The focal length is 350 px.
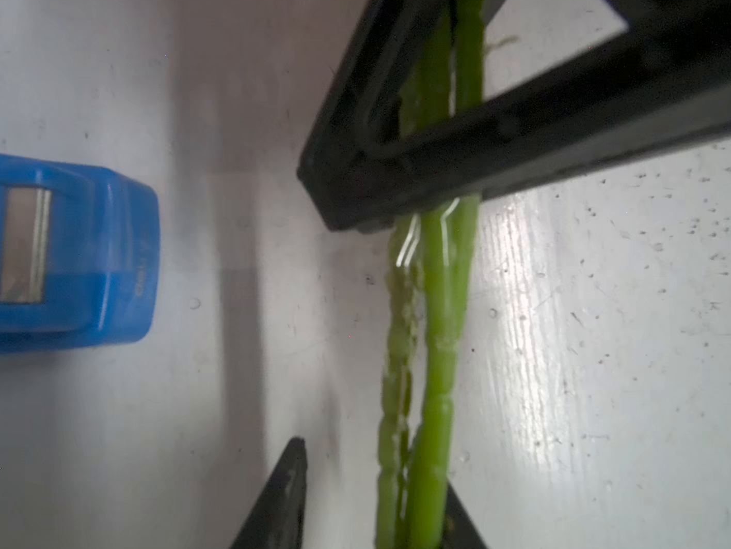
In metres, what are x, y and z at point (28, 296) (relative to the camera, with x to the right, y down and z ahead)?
(-0.077, 0.005, 0.077)

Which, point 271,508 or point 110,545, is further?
point 110,545

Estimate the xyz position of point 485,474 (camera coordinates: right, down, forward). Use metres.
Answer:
(0.043, 0.068, 0.132)

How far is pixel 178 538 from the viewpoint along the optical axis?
0.387ft

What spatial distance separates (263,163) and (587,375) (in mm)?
145

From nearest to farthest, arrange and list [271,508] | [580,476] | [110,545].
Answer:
1. [271,508]
2. [110,545]
3. [580,476]

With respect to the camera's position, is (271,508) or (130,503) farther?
(130,503)

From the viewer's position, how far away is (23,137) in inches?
4.59

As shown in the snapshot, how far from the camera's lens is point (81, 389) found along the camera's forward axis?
11.6 centimetres

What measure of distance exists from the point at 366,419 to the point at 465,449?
3.8 centimetres

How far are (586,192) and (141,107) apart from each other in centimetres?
17.5

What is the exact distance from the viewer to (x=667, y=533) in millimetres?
141

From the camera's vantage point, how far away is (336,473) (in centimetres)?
12.6

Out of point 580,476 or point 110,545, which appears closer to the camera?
point 110,545

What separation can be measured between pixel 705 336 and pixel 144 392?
21.5 cm

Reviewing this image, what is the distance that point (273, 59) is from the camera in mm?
130

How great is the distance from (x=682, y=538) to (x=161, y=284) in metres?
0.213

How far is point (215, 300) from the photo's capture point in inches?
4.83

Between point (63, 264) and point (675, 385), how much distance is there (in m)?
0.210

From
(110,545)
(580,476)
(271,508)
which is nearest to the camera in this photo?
(271,508)

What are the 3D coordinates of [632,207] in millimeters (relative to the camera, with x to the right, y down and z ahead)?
(109, -26, 146)

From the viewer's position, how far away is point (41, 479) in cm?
11.3

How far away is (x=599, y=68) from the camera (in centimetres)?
3.9
